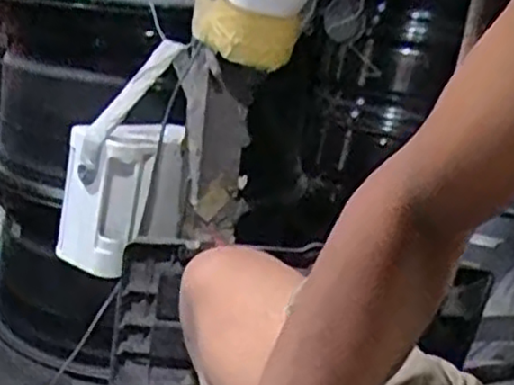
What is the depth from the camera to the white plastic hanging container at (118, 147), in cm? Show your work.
Edge pixels: (184, 45), (92, 275)
Actual size across the view ≈ 28.6 cm
Size in pixels = √((184 − 92)² + (275 − 45)²) = 248 px
Focal length ≈ 700 px
Depth = focal length × actual size ÷ size in pixels = 700 × 28.6 ÷ 248 = 80.7 cm
